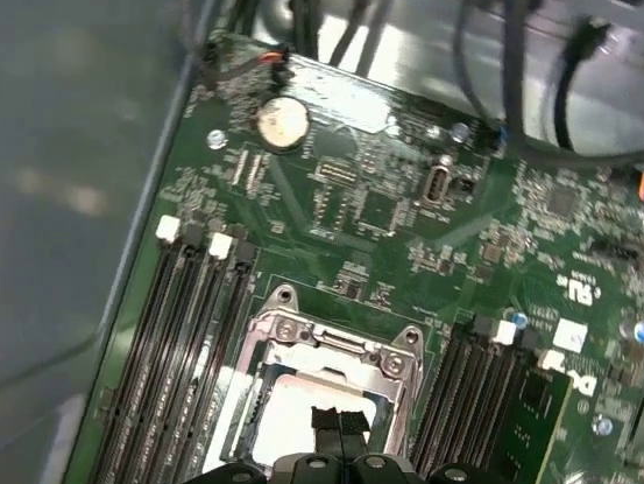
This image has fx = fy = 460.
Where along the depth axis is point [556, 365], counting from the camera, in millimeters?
around 177 millimeters
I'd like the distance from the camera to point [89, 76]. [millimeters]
around 114 millimeters
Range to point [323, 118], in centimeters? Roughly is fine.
around 19 centimeters
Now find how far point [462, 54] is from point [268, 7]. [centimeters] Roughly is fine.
around 9 centimeters
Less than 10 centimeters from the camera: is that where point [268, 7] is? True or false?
false
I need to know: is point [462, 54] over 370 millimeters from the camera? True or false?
false
